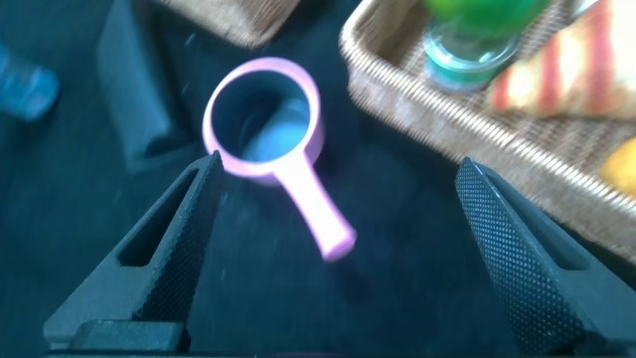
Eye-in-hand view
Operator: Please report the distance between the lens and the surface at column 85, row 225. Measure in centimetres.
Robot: around 30.5 cm
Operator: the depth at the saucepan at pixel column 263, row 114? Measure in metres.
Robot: around 0.294 m
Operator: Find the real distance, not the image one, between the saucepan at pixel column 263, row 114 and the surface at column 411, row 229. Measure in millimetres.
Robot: around 162 mm
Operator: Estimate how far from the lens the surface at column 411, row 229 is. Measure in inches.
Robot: around 9.9 in
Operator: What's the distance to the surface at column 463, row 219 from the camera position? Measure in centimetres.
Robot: around 24.6 cm
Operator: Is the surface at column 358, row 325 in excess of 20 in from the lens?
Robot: no
